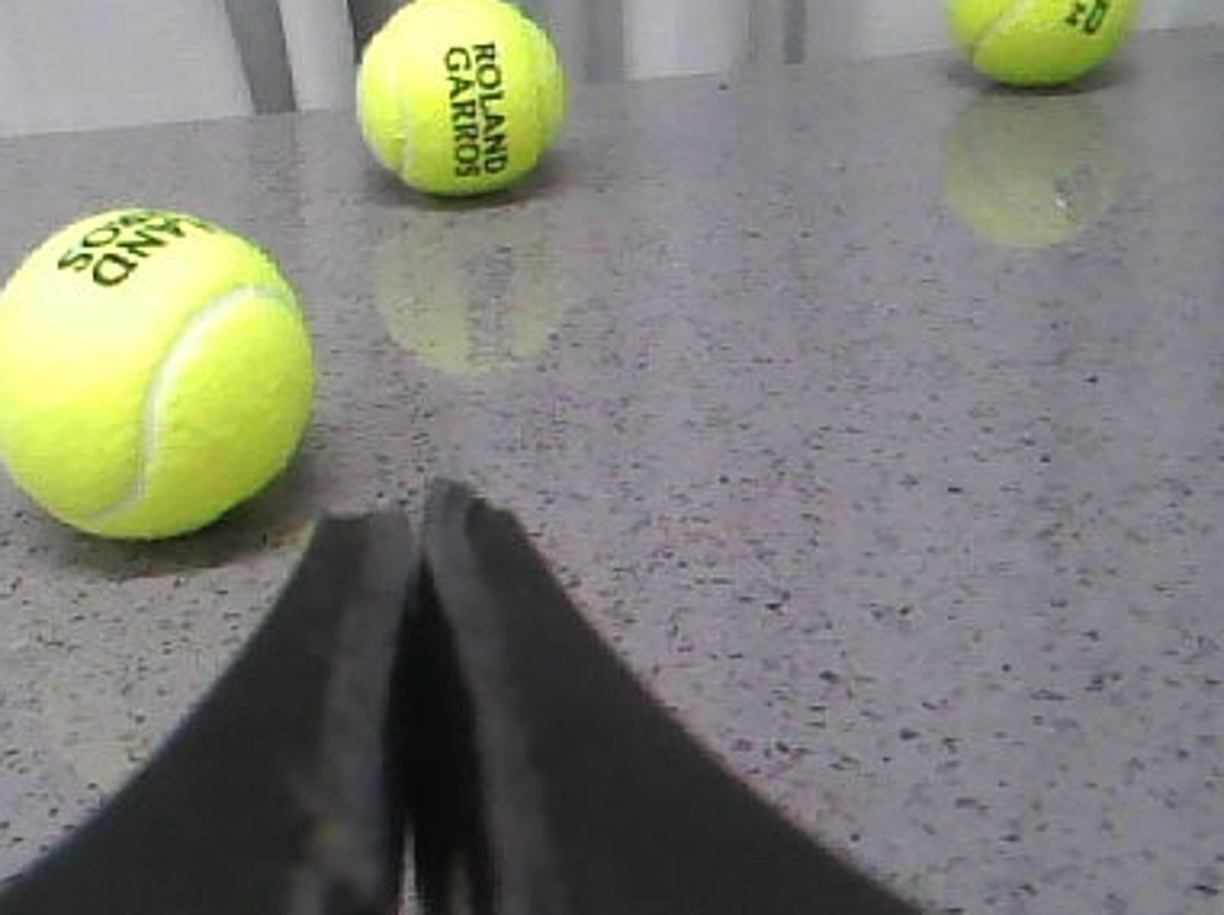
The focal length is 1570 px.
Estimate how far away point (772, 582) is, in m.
0.299
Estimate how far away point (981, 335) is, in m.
0.395
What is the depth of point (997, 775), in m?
0.244
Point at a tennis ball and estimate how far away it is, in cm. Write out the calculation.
Location: (146, 361)
Edge pixels: (144, 210), (144, 537)
Apparent span = 537 - 210 = 327 px
Physical span ~ 6.7 cm
Depth = focal length * physical span / apparent span = 1570 * 6.7 / 327 = 32.2 cm
